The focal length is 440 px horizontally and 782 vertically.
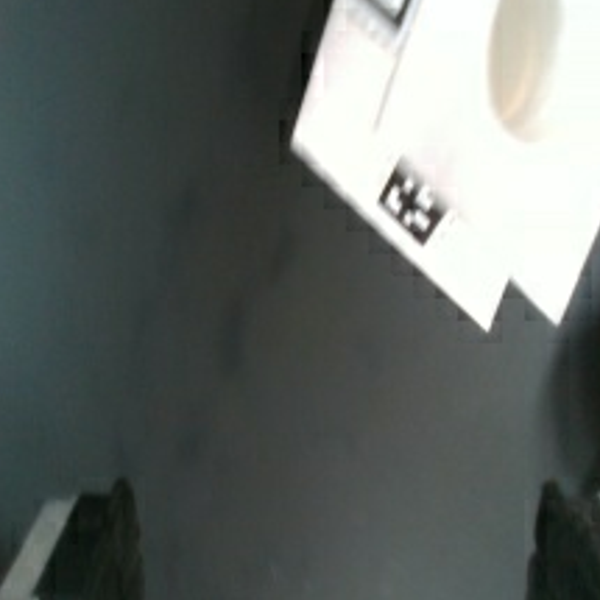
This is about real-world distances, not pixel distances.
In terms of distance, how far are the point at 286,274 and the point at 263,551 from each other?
73 millimetres

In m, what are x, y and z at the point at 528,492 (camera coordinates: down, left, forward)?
(0.048, -0.101, 0.194)

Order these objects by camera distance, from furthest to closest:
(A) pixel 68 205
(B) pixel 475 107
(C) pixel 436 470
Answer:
(C) pixel 436 470 > (A) pixel 68 205 > (B) pixel 475 107

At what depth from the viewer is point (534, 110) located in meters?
0.11

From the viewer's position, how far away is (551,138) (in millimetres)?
108

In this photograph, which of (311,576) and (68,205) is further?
(311,576)

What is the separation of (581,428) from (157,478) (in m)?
0.18

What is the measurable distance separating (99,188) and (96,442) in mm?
61

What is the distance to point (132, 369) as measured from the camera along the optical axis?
18.3 centimetres

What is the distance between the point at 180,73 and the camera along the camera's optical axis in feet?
0.54

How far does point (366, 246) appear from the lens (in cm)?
17.5

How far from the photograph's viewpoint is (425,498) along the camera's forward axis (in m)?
0.19

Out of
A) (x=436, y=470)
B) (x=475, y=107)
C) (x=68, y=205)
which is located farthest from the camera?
(x=436, y=470)

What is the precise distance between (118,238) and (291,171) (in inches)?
2.73

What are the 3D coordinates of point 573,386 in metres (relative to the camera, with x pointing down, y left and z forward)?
(0.021, -0.116, 0.186)

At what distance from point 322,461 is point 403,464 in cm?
3.5

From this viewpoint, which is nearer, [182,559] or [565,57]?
[565,57]

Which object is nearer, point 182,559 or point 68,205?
point 68,205

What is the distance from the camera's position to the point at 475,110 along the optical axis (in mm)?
105

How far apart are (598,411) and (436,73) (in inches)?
5.52

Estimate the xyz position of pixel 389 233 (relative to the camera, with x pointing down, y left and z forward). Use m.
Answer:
(-0.014, -0.034, 0.167)

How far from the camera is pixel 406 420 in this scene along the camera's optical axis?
18.8 cm

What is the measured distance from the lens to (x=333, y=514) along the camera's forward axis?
0.640 ft
